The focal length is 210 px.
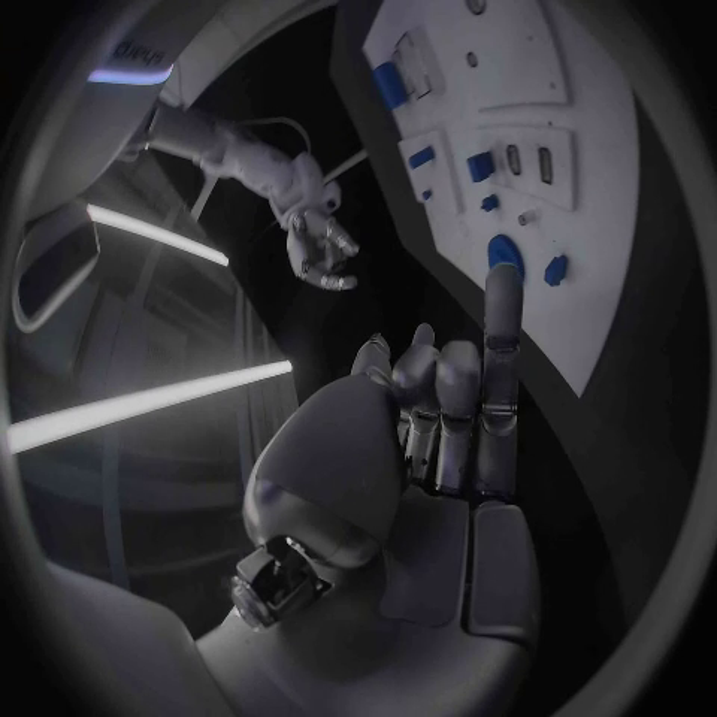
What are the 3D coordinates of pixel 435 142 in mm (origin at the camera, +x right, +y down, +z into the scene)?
(93, -221, 194)

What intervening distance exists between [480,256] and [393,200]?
1.033 feet

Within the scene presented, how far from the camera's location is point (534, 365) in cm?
23.2

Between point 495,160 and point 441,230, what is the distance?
0.649 feet

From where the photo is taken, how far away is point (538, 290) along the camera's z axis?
16.4 cm

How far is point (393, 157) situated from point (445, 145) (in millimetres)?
189

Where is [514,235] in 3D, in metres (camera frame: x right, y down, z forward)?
(0.159, -0.104, 0.163)

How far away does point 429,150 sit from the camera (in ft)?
0.677

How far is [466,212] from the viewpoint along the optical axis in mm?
225

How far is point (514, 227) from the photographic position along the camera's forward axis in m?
0.158

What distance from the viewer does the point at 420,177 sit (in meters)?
0.273

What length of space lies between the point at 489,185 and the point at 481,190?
1.7 cm

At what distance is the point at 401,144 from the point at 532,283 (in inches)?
9.93

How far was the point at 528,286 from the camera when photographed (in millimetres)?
178

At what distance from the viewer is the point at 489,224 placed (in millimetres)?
196

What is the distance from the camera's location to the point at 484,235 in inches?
8.51

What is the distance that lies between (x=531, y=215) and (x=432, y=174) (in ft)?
0.558

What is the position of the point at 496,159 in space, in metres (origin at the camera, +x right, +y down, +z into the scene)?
(0.120, -0.143, 0.125)
